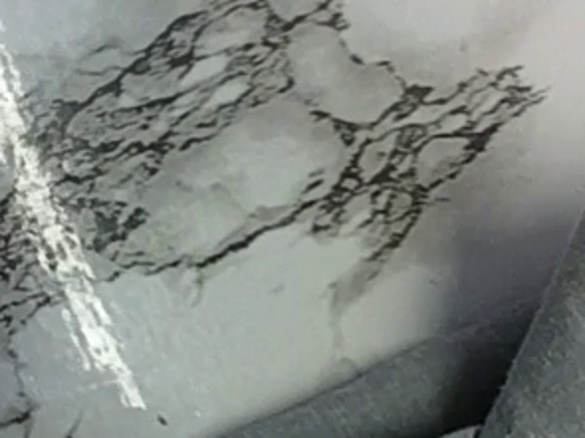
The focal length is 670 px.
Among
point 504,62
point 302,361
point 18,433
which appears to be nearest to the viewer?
point 18,433

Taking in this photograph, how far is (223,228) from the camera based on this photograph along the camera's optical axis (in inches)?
4.43

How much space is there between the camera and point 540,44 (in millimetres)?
150

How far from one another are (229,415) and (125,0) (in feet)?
0.239

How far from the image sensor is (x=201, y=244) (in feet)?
0.364

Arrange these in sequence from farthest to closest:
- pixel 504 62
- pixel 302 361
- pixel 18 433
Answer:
1. pixel 504 62
2. pixel 302 361
3. pixel 18 433

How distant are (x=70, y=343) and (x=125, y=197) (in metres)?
0.025

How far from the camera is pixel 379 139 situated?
127 mm

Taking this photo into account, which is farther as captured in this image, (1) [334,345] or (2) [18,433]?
(1) [334,345]

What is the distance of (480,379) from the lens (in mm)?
134

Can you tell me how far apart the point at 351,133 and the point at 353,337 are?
0.038m

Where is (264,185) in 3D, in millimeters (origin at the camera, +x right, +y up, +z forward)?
(-5, 6, 116)

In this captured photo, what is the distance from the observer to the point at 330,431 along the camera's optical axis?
0.120 m

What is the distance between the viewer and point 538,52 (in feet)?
0.490

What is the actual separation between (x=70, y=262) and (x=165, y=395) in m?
0.027

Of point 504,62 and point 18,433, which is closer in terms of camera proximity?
point 18,433

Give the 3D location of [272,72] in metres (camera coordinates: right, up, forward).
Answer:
(-0.003, 0.026, 0.117)

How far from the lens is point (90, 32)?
0.333 feet

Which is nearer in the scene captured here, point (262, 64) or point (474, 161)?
point (262, 64)

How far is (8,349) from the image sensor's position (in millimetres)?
96

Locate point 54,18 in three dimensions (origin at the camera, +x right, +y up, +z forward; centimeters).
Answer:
(-3.8, 3.2, 9.9)

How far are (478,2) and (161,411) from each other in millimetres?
107

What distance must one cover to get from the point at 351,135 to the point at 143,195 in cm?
4.1
